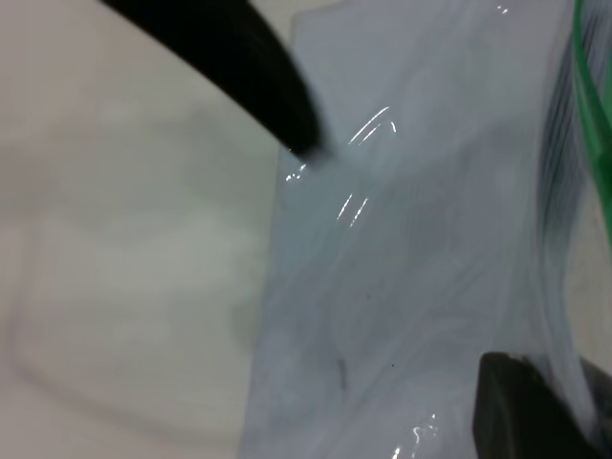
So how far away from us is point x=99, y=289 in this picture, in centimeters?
31.6
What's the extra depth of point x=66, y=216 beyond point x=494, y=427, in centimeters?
23.8
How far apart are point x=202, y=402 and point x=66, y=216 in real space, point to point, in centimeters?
13.9
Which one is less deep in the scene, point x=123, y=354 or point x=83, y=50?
point x=123, y=354
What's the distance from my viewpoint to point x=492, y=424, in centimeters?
10.2
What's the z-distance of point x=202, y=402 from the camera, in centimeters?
28.1
